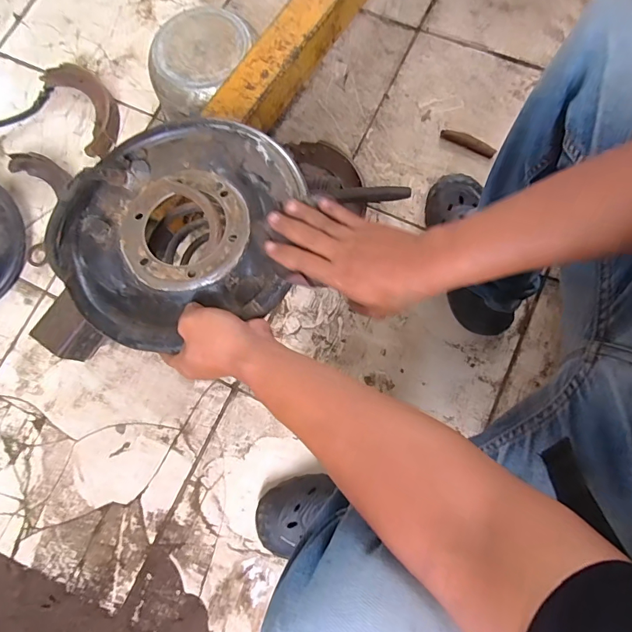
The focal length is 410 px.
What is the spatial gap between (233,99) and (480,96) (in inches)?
19.32

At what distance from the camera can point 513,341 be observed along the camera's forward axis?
0.696 m

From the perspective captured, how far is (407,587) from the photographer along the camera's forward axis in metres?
0.233

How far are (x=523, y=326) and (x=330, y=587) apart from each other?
0.593 meters

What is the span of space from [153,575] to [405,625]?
0.599 m

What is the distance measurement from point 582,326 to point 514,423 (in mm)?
120

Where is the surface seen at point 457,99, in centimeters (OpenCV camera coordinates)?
(27.9, -42.6, 80.7)

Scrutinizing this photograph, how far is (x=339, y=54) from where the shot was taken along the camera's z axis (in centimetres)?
83.6

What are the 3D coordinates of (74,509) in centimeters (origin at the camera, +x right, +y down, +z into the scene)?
(-39.9, 32.0, 67.7)

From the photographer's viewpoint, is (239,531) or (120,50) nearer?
(239,531)

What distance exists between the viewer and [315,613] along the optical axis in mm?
225

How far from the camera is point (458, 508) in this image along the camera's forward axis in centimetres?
22.9

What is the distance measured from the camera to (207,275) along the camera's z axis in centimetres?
42.6

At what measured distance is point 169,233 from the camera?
61.5cm

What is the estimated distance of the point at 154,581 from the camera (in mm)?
661

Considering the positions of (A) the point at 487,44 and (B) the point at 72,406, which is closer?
(B) the point at 72,406

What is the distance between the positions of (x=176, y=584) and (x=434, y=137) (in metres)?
0.903

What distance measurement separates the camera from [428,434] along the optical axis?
26.9cm

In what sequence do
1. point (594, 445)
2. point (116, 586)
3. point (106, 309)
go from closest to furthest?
point (594, 445), point (106, 309), point (116, 586)

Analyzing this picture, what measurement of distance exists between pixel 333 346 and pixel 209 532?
1.189 feet

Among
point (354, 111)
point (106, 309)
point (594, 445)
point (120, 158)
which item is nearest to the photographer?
point (594, 445)

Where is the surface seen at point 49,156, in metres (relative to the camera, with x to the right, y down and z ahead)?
(-0.527, -0.315, 0.812)

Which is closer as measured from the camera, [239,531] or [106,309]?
[106,309]
